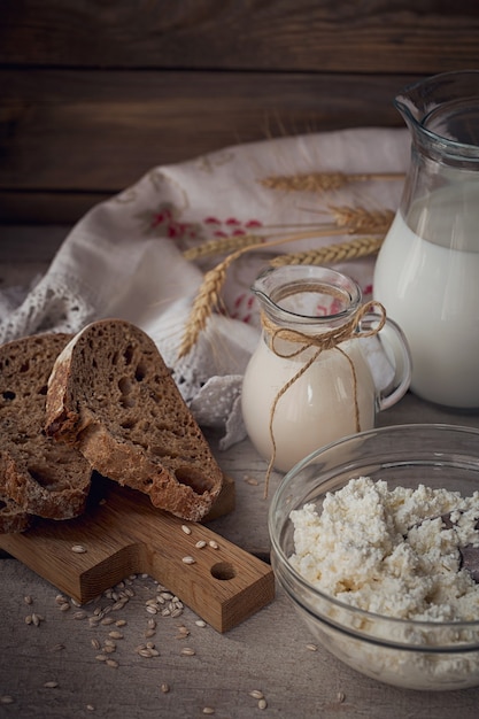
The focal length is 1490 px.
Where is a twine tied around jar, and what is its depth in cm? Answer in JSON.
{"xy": [321, 346], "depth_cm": 86.1}
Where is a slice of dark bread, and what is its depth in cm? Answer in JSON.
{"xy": [131, 418], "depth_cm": 88.7}
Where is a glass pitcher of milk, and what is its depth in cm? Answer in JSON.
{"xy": [317, 363], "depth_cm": 87.6}
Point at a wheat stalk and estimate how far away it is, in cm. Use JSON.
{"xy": [219, 271], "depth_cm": 99.9}
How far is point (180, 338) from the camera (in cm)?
98.7
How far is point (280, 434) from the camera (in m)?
0.891
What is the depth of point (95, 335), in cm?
91.2
